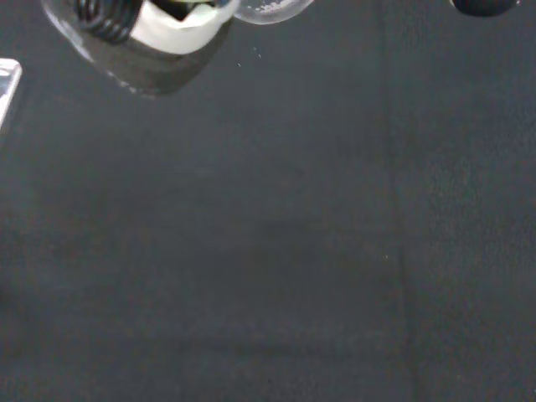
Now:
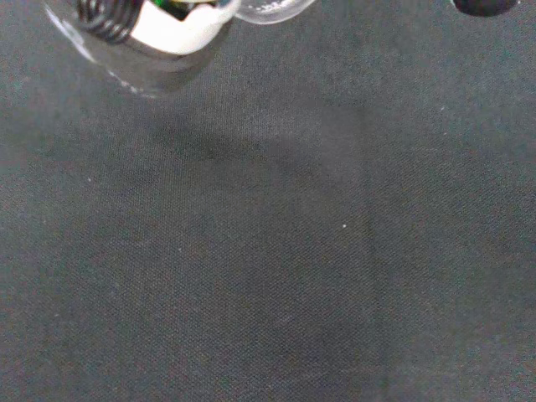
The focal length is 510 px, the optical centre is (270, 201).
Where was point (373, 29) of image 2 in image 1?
[403, 140]
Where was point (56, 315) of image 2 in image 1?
[233, 294]
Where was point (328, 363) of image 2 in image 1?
[383, 326]
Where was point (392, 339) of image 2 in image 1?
[418, 315]
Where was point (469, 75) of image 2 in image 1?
[461, 169]
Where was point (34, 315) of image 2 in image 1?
[221, 293]
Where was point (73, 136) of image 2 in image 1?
[233, 197]
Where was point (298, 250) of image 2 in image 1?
[364, 265]
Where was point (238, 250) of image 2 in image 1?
[330, 264]
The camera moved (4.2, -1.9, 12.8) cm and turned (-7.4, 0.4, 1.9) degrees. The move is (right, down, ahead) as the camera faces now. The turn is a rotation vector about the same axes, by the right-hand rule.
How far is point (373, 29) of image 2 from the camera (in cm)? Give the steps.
In image 1: (403, 140)
Lens distortion: small
Without the rotation = (403, 140) rotated by (7.4, -0.4, -1.9) degrees = (399, 67)
Shift in y = 67 − 29 = 38 px
Pixels from centre = 67 − 201 = -134 px
Depth = (focal length × move down − pixels from centre × move ahead) ÷ shift = (510 × (-1.9) − (-134) × 12.8) ÷ 38 = (-969 − (-1715.2)) ÷ 38 = 746.2 ÷ 38 = 19.6 cm
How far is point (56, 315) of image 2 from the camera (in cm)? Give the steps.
In image 1: (233, 294)
Lens distortion: small
Without the rotation = (233, 294) rotated by (7.4, -0.4, -1.9) degrees = (232, 228)
Shift in x = 232 − 56 = 176 px
Pixels from centre = 232 − 270 = -38 px
Depth = (focal length × move right − pixels from centre × move ahead) ÷ shift = (510 × 4.2 − (-38) × 12.8) ÷ 176 = (2142 − (-486.4)) ÷ 176 = 2628.4 ÷ 176 = 14.9 cm
